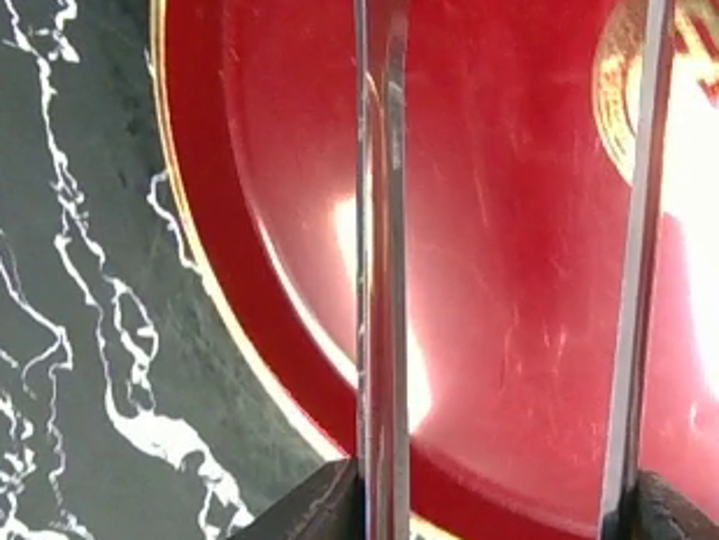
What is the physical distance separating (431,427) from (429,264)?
51mm

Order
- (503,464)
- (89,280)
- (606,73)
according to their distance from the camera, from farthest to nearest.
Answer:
(89,280), (503,464), (606,73)

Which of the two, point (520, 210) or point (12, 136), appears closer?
point (520, 210)

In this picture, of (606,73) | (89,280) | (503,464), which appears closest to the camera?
(606,73)

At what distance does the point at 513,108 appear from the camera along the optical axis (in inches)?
10.24

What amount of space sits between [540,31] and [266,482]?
163 millimetres

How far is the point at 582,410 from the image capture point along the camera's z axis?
26.9cm

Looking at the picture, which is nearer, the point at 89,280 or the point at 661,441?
the point at 661,441

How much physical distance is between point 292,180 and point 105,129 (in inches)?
2.28

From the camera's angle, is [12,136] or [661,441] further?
[12,136]

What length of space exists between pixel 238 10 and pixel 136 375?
0.381ft

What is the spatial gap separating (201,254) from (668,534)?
17.6cm

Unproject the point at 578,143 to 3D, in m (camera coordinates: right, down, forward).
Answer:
(0.062, -0.036, 0.258)

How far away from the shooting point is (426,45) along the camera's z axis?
0.263 meters

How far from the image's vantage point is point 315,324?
11.01 inches

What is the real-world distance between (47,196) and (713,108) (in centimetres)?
19.9

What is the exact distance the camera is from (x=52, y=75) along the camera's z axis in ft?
0.950

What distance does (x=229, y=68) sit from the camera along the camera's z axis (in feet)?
0.896

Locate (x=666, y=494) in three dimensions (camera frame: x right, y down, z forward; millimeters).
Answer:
(45, 33, 125)

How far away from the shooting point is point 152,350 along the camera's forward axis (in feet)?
0.978

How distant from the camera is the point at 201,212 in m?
0.262

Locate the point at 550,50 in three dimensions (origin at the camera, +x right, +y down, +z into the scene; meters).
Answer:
(0.054, -0.061, 0.256)

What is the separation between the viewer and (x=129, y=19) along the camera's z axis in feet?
0.927
